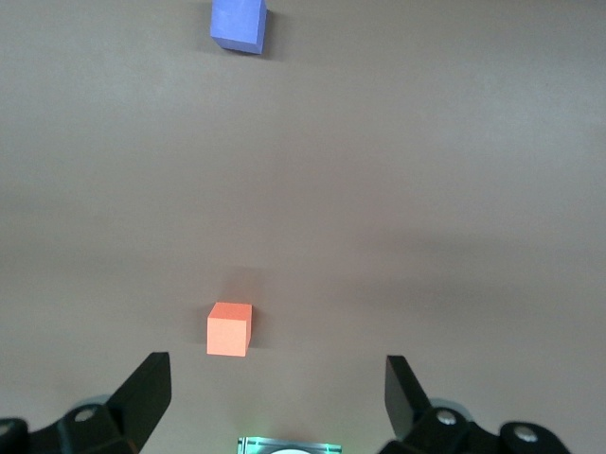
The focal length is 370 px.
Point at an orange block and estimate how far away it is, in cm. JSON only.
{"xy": [228, 338], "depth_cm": 56.8}
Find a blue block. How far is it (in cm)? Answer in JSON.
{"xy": [237, 19], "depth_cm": 45.3}
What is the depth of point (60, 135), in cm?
54.6
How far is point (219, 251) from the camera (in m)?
0.594
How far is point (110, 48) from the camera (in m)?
0.518
